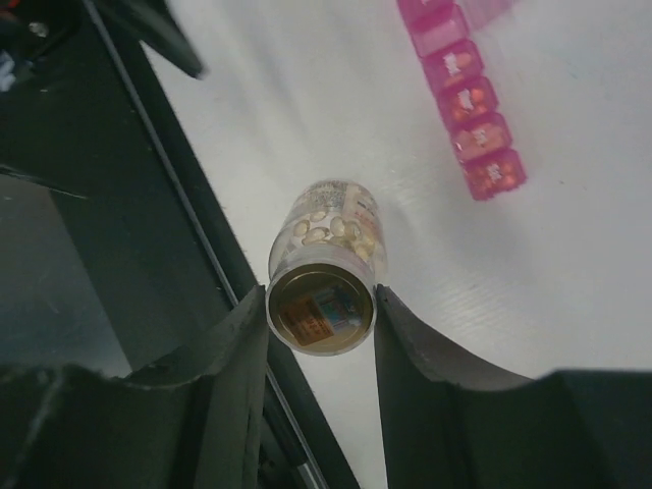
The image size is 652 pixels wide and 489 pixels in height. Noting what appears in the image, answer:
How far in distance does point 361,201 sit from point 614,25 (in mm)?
253

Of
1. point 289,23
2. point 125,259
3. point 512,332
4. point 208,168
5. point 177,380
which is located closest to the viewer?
point 177,380

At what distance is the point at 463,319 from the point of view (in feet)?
1.054

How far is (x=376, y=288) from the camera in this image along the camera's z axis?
13.9cm

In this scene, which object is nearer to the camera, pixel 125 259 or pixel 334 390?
pixel 334 390

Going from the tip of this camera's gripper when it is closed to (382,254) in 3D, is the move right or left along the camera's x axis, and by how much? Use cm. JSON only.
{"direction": "right", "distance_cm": 2.5}

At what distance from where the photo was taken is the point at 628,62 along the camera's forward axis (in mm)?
279

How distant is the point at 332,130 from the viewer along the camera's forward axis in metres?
0.335

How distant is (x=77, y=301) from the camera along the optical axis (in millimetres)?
411

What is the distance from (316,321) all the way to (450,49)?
0.246 metres

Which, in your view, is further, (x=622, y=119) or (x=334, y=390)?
(x=334, y=390)

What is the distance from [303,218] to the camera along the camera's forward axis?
0.537 feet

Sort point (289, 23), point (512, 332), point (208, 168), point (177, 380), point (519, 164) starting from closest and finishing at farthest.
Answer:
point (177, 380), point (519, 164), point (512, 332), point (289, 23), point (208, 168)

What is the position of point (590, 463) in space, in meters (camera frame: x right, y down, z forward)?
(0.020, 0.016, 0.030)

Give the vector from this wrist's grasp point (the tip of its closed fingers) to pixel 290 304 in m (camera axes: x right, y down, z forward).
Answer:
(-0.011, 0.001, -0.011)

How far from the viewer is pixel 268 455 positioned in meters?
0.116

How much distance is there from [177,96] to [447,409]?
388 mm

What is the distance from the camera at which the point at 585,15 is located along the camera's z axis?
283mm

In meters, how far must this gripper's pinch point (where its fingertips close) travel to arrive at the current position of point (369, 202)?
0.059

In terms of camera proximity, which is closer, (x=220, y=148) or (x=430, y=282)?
(x=430, y=282)

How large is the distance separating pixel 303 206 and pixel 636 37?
0.280 meters

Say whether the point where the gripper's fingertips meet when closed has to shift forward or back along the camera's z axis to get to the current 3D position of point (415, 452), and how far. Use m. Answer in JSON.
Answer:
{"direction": "back", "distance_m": 0.078}

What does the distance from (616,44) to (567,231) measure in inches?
5.35

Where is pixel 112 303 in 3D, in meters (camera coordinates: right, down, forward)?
(-0.217, 0.054, 0.400)

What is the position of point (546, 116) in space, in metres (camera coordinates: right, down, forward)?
(0.164, -0.100, 0.295)

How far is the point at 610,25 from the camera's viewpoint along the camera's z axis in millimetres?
280

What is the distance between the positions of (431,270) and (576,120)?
0.502 ft
